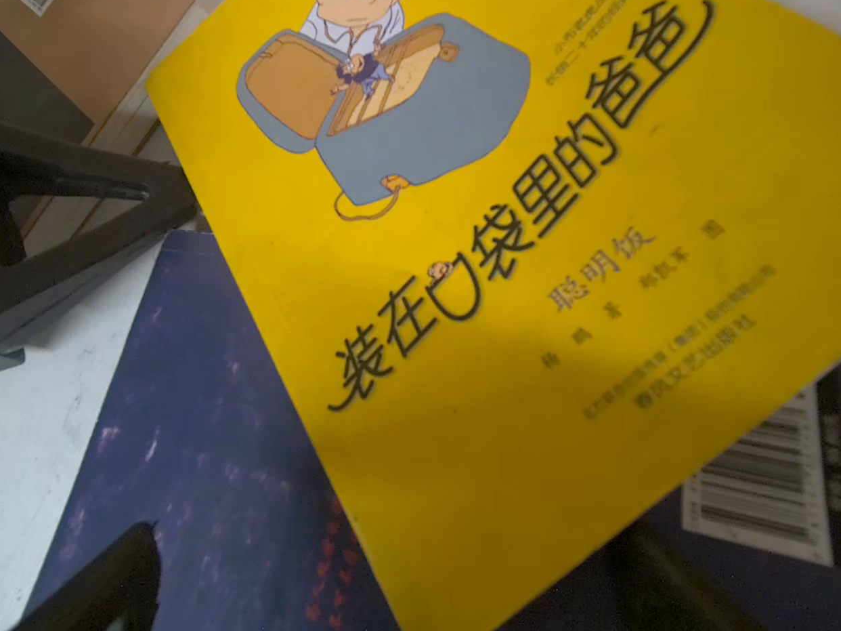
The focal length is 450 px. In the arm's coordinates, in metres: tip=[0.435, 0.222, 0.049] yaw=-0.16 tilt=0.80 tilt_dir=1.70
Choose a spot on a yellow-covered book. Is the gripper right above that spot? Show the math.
Yellow-covered book: pixel (572, 196)
Where the gripper would land: (393, 541)
Offset right in the picture ≈ 0.046 m
Offset up in the picture ≈ 0.075 m
Picture right, in the arm's axes = (cos(yaw), sin(yaw)) = (cos(-0.16), sin(-0.16)) = (0.987, -0.159)
Picture up, in the arm's axes = (-sin(yaw), cos(yaw)) = (0.159, 0.987)
Move = offset right × picture right + offset up × picture up = 0.046 × (0.987, -0.159) + 0.075 × (0.159, 0.987) = (0.057, 0.067) m
Target = tip + move = (0.435, 0.222) + (0.057, 0.067) = (0.492, 0.289) m
Distance to move = √(0.057² + 0.067²) = 0.088 m
Lined up (within 0.02 m)? 0.088 ≥ 0.02, so no
